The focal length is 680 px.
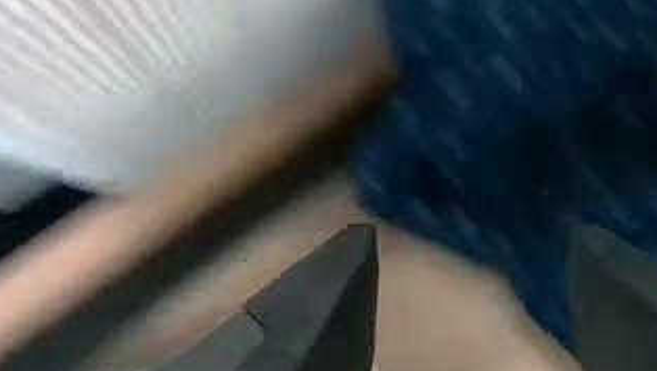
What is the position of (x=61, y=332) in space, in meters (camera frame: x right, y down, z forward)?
(-0.094, 0.052, 0.260)

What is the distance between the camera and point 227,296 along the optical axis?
0.865ft

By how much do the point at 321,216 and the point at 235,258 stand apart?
3.6 cm

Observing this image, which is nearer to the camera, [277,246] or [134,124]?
[134,124]

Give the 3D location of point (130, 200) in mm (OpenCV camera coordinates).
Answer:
(-73, 5, 268)

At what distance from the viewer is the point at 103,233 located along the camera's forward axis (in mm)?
265

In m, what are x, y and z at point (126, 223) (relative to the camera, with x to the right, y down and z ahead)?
(-0.074, 0.014, 0.266)

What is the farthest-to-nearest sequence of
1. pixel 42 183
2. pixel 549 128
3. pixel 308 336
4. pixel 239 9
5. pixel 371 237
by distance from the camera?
pixel 42 183 → pixel 549 128 → pixel 239 9 → pixel 371 237 → pixel 308 336

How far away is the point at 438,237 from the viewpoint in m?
0.248

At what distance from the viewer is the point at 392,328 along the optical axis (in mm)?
259

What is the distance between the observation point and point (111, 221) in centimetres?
26.7

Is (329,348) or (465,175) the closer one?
(329,348)

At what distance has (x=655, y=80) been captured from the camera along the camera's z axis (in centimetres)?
23.1

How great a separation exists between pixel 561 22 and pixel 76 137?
0.490ft

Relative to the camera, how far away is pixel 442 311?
0.260 metres

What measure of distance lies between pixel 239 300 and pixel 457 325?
8.3 cm

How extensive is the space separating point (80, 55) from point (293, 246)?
0.417ft

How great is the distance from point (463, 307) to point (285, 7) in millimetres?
132

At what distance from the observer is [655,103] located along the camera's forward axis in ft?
0.770

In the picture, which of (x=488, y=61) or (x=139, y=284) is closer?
(x=488, y=61)

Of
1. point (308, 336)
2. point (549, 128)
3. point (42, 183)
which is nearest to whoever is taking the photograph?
point (308, 336)

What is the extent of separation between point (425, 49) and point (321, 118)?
8.0 centimetres

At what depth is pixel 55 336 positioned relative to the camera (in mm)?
260
